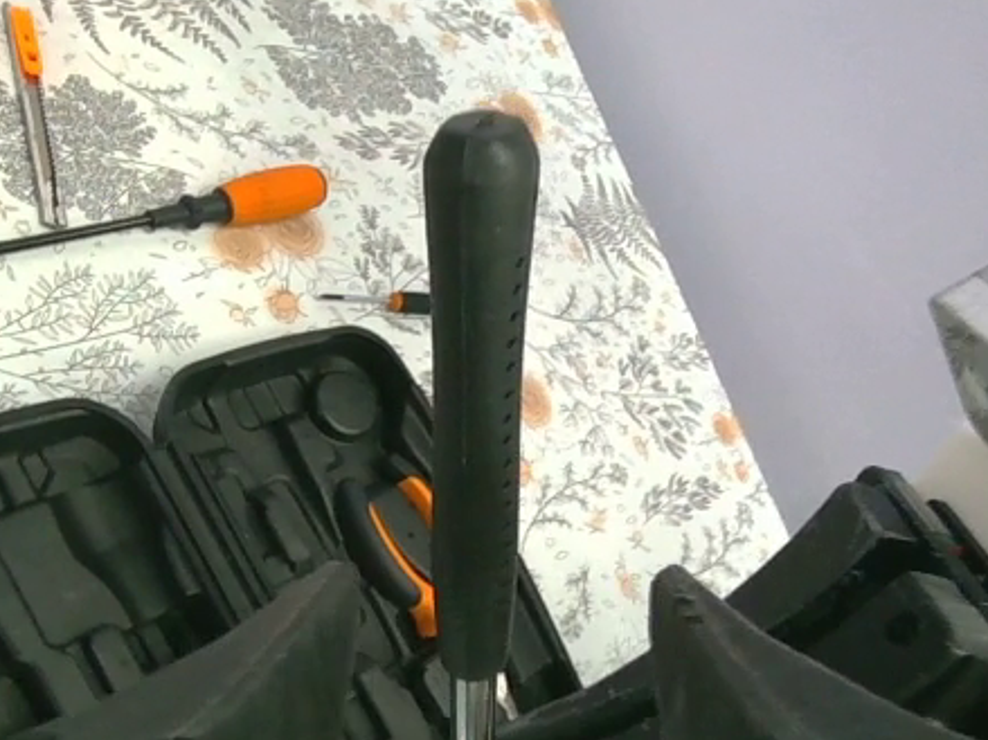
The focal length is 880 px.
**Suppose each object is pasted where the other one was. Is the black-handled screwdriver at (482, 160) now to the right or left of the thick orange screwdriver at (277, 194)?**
left

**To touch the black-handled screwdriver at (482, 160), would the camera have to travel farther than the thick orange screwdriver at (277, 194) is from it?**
no

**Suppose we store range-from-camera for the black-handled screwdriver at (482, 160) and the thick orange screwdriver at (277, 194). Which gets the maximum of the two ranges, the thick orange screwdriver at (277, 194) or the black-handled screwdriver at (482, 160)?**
the thick orange screwdriver

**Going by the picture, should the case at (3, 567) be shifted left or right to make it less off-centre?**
right

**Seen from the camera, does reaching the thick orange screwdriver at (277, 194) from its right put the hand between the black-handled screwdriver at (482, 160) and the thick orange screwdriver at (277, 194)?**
yes

